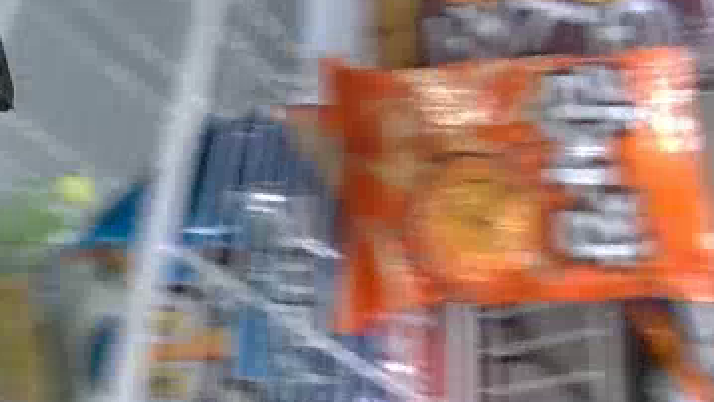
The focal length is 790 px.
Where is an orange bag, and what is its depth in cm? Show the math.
Location: (528, 178)
Endpoints: (340, 197), (706, 179)
Size in the image = √((706 - 340)² + (197 - 179)²) = 366 px
Actual size ≈ 21.4 cm
Depth = focal length · actual size / size in the image = 790 · 21.4 / 366 = 46.2 cm
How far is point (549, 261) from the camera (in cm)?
43.6
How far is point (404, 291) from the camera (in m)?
0.42
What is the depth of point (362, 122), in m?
0.45
